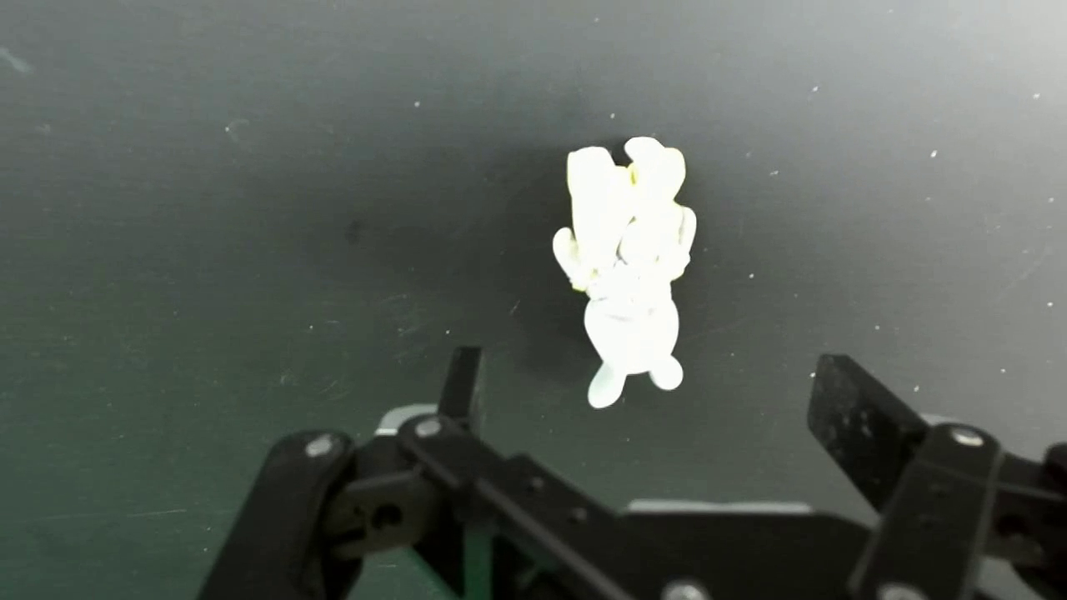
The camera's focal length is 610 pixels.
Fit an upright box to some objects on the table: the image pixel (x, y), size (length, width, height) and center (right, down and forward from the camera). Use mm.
- white toy figurine: [629, 238], [91, 47, 29], [35, -10, 217] mm

